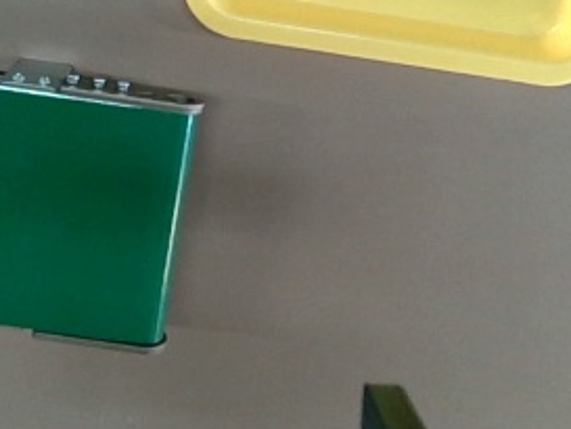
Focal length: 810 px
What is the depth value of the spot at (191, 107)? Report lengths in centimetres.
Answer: Approx. 45.5 cm.
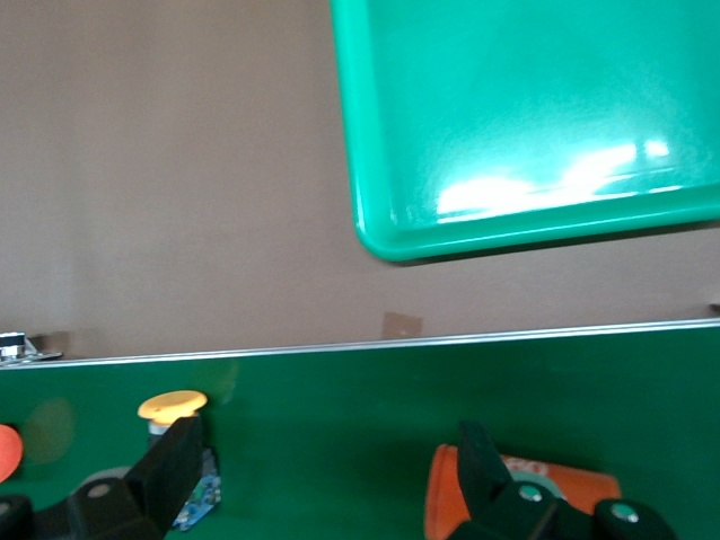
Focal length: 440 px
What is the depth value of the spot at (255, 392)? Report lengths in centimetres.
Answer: Approx. 27.4 cm.
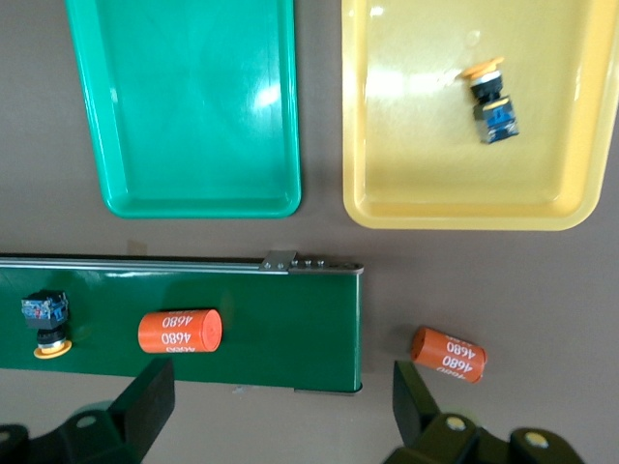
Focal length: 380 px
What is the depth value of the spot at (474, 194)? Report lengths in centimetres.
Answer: Approx. 42.5 cm.
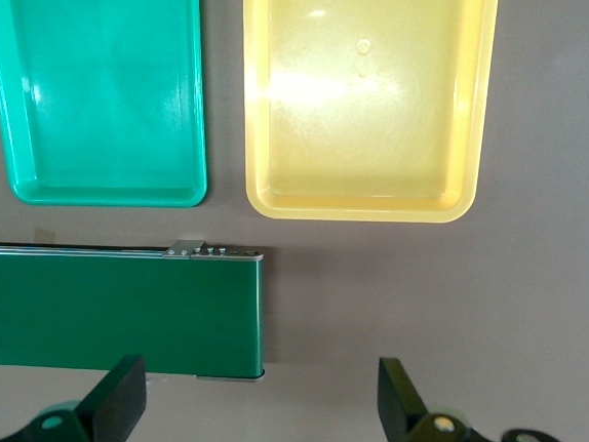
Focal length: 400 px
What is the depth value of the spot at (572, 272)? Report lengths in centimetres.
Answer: Approx. 49.2 cm.
